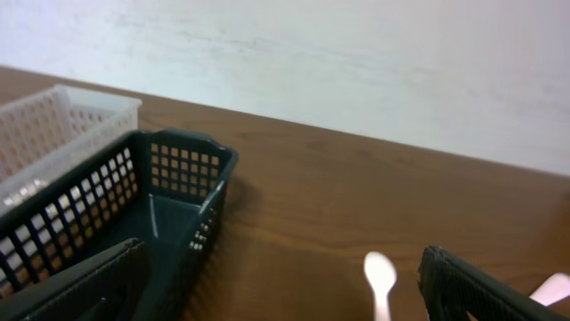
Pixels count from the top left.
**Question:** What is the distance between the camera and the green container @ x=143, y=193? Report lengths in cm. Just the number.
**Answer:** 35.3

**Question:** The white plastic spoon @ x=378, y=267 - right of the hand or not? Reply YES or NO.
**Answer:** YES

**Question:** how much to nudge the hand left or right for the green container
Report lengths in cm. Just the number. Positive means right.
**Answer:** -17.2

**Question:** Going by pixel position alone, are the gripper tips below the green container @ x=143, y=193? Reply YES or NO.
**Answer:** YES

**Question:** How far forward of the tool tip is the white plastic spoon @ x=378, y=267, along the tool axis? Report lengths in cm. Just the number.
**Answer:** 17.3

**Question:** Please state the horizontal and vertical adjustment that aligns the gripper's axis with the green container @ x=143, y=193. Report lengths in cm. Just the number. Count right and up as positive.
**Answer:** [-17.2, -11.3]

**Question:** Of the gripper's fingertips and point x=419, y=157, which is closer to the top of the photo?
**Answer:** point x=419, y=157

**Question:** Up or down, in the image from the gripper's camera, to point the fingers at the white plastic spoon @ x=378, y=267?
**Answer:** down

